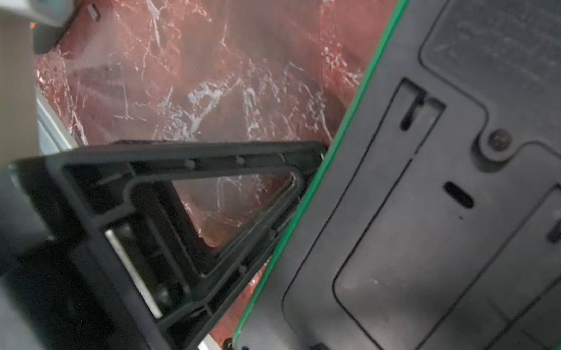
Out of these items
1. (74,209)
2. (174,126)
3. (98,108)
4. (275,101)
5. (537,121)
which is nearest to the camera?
(537,121)

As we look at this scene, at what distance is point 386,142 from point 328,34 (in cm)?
6.9

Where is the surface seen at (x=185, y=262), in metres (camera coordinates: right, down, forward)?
(-0.029, 0.027, 0.117)

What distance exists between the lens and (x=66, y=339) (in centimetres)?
9.2

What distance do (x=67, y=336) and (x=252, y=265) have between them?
0.05m

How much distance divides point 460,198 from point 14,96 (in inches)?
5.32

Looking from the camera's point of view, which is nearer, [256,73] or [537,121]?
[537,121]

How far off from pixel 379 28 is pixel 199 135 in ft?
0.39

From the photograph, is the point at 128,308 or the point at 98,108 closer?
the point at 128,308

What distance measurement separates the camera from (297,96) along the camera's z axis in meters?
0.16

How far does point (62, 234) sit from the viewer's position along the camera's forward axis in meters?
0.10

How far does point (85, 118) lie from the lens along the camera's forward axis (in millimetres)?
318

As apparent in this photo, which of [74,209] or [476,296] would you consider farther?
[74,209]

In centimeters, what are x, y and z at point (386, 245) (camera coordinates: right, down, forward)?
(2.9, 1.8, 8.9)

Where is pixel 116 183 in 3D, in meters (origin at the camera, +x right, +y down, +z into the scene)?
(-0.043, 0.003, 0.105)

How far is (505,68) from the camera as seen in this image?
0.07 metres

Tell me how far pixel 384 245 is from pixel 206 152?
5.9 centimetres

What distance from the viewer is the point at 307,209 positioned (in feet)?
0.35

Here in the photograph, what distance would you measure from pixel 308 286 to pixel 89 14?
0.882 feet

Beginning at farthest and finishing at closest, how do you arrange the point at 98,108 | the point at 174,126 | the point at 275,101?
the point at 98,108
the point at 174,126
the point at 275,101

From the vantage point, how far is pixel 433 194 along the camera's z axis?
3.15 inches

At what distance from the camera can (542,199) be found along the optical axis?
63 millimetres

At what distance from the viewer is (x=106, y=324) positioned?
10.6cm
